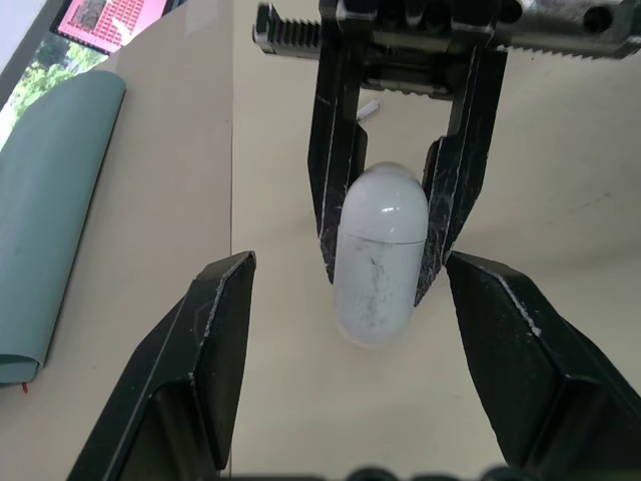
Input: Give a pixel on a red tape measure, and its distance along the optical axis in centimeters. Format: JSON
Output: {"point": null, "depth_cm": null}
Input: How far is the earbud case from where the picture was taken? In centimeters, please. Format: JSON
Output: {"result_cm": 9.5}
